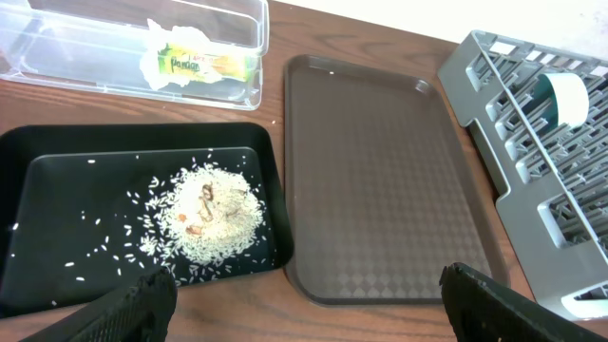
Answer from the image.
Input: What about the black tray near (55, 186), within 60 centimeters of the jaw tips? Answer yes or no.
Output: Yes.
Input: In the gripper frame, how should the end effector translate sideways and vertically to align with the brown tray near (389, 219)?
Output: Right by 11.4 centimeters, down by 17.1 centimeters.
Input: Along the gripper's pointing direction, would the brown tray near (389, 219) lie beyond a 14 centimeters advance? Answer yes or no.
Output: Yes.
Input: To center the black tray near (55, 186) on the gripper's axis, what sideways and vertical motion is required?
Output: Left by 27.0 centimeters, down by 8.7 centimeters.
